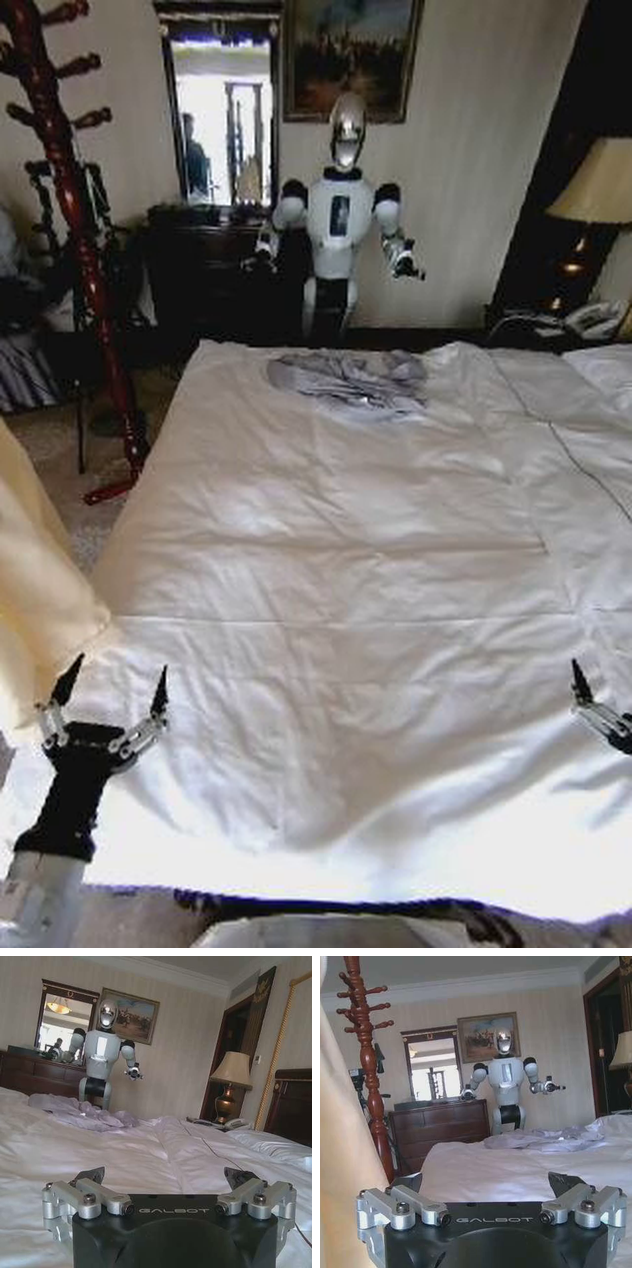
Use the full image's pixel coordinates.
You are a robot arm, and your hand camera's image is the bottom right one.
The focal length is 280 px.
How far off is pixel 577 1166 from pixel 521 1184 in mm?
261

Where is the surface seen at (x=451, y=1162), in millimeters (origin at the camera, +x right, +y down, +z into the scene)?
(-118, 239, 1323)

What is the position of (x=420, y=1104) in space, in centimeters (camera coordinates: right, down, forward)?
(-66.3, -9.2, 329.8)

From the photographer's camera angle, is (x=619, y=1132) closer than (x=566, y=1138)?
No

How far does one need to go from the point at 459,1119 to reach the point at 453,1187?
247.5 centimetres

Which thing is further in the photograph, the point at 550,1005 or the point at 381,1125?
the point at 550,1005

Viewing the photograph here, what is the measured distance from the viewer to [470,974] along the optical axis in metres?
3.64

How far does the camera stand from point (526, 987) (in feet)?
12.52

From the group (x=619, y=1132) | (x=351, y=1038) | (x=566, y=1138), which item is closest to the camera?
(x=566, y=1138)

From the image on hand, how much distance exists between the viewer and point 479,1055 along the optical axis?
12.433 feet

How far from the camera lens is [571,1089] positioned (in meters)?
3.92

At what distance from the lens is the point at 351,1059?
368.5cm

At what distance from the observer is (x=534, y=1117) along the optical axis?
3.90 metres

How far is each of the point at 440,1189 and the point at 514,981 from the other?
361.2 cm

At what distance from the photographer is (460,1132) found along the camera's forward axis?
3.36 metres

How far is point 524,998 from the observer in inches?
150.47

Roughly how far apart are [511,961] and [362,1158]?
11.972 ft

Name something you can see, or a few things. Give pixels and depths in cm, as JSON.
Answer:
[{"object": "dark dresser", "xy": [438, 1128], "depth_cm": 332.5}]
